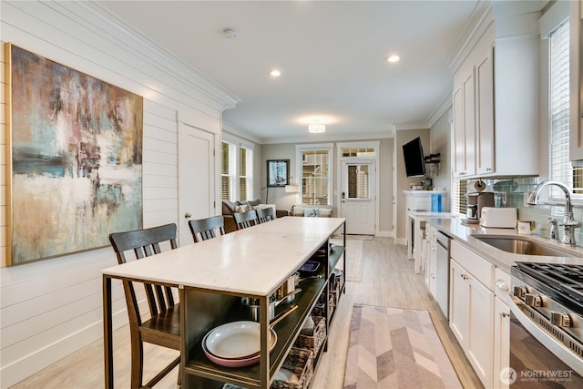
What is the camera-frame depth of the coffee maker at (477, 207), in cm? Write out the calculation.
Edge pixels: (479, 191), (479, 221)
Real size across the view ≈ 29.8 cm
Size in the image = 221 - 191 = 30 px
Focal length ≈ 270 px
Depth = focal length × real size / size in the image = 270 × 29.8 / 30 = 268.2 cm
